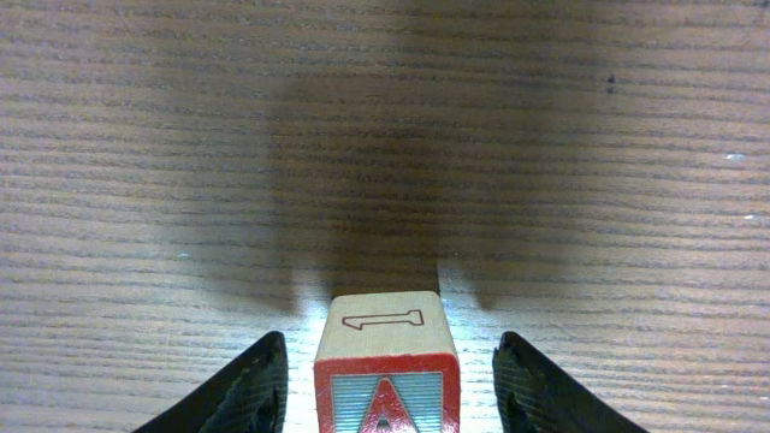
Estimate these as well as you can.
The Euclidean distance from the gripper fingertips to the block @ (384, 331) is 1 cm.
